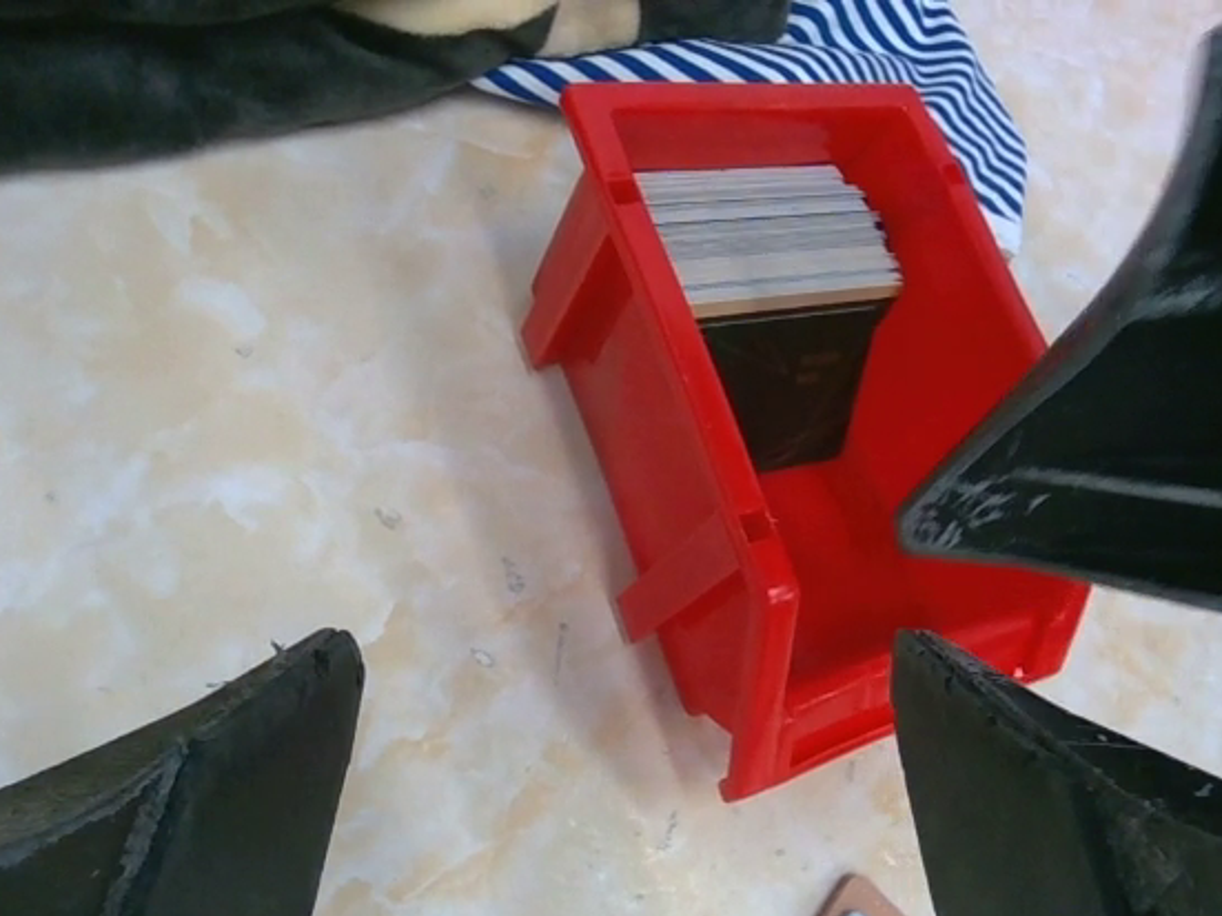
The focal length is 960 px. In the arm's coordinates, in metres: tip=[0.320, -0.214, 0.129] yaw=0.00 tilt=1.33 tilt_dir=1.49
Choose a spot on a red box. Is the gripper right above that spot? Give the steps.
Red box: at (779, 588)
Spot straight below the gripper: (482, 788)
Offset right in the image ~ 0.048 m
Offset up in the image ~ 0.032 m
Image right, in the arm's axes = (cos(yaw), sin(yaw)) = (cos(0.00), sin(0.00)) = (1.000, 0.000)
Image up, in the arm's axes = (-sin(yaw), cos(yaw)) = (0.000, 1.000)
Move = offset right * image right + offset up * image up = 0.048 * (1.000, 0.000) + 0.032 * (0.000, 1.000) = (0.048, 0.032) m
Target = tip + move = (0.320, -0.214) + (0.048, 0.032) = (0.368, -0.182) m
Length of the move = sqrt(0.048**2 + 0.032**2) = 0.058 m
Lined up (within 0.02 m)? 0.058 >= 0.02, so no
